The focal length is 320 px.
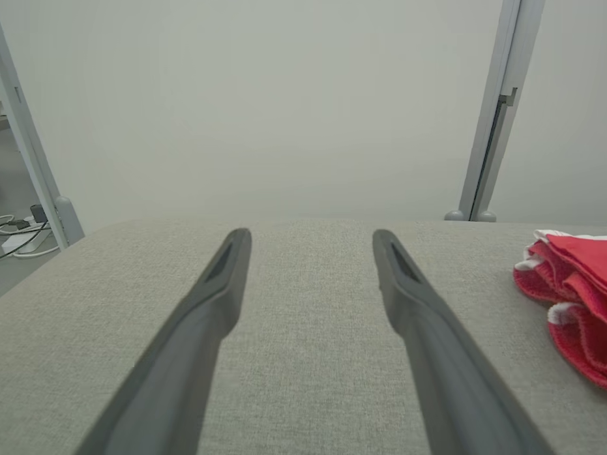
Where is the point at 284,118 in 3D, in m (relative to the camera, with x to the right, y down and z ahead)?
(-0.040, -0.228, 0.660)

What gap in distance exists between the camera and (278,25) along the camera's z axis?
0.575 metres

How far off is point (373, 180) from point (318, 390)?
0.548 m

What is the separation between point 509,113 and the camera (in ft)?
1.929

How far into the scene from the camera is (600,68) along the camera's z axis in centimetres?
52.3

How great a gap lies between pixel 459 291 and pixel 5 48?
0.988 metres

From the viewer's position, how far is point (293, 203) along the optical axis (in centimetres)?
75.7

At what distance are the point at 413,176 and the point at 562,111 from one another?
305mm

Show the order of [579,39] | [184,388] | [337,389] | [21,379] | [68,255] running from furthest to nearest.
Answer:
[579,39]
[68,255]
[21,379]
[337,389]
[184,388]

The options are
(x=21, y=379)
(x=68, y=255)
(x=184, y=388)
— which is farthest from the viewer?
(x=68, y=255)

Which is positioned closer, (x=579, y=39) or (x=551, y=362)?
(x=551, y=362)

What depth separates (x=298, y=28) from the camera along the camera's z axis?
57.2 cm

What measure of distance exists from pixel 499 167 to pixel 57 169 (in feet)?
3.427

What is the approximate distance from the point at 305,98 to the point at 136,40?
1.161 ft

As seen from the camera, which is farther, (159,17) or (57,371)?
(159,17)

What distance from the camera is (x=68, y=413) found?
0.209 metres

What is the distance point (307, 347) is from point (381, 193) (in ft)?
1.721

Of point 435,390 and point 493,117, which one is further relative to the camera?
point 493,117

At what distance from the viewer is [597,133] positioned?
1.897ft

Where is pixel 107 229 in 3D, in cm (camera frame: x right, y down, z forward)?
(-28.2, 0.2, 47.1)

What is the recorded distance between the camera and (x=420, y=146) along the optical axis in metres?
0.644

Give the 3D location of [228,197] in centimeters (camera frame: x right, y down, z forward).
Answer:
(-18.0, -7.3, 77.7)

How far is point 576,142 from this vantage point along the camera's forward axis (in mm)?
593
